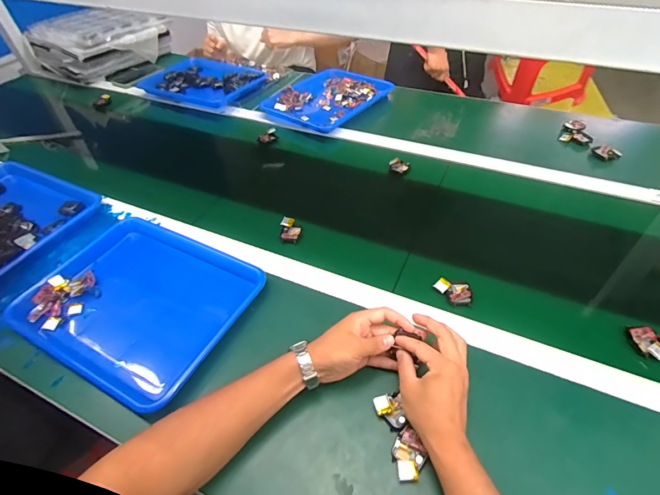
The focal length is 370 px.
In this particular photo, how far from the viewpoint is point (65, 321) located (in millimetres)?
578

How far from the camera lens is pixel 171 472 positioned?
0.381 m

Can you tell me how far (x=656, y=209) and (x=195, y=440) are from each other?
0.881 metres

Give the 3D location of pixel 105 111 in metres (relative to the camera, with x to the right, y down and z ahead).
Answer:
(-0.745, -0.455, 1.269)

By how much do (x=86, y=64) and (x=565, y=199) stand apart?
1.346 m

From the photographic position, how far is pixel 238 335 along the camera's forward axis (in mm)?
550

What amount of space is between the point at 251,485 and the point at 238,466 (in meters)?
0.025

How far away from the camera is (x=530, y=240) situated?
0.707 m

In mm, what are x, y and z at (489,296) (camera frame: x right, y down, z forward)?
(260, 80, 589)

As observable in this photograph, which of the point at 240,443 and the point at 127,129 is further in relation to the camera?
the point at 127,129

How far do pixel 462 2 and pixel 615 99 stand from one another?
8.297ft

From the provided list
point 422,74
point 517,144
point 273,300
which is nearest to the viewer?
point 273,300

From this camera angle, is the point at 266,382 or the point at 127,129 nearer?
the point at 266,382

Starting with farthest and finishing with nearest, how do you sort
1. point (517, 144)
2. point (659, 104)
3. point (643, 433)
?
point (659, 104) > point (517, 144) > point (643, 433)

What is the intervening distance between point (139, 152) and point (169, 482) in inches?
53.80

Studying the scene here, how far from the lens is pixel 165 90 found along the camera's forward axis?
3.502 ft

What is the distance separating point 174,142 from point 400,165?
42.62 inches

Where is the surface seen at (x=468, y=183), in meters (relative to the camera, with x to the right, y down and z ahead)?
(0.289, -0.132, 0.753)

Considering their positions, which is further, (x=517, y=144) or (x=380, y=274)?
(x=517, y=144)

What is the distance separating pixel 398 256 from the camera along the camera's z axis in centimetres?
62.4

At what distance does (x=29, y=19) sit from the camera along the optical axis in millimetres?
1157

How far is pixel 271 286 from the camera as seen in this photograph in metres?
0.580

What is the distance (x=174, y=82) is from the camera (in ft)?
3.516
